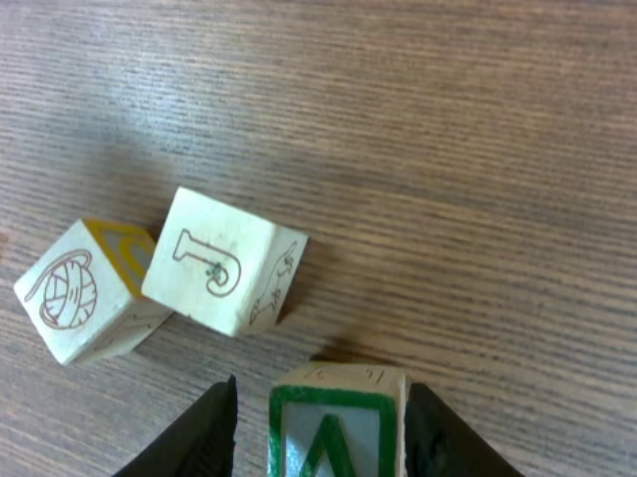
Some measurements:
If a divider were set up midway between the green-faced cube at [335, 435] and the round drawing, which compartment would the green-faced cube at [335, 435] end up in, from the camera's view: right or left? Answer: right
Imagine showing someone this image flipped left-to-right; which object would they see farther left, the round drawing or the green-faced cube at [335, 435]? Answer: the green-faced cube
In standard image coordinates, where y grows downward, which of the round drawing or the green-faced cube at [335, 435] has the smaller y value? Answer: the round drawing
